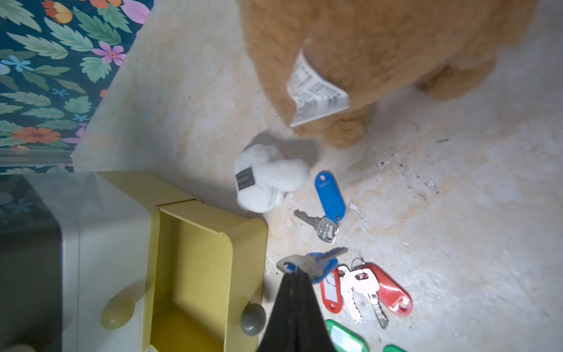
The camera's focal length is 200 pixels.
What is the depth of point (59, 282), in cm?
18.3
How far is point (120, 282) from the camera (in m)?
0.226
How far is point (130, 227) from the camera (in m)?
0.223
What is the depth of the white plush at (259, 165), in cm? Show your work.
Physical size ≈ 6.3 cm
Edge pixels: (246, 149), (283, 197)
Apparent size = √((283 − 246)² + (197 − 149)²) = 61 px
Depth = focal length × physical size ÷ apparent size = 200 × 6.3 ÷ 61 = 20.7 cm
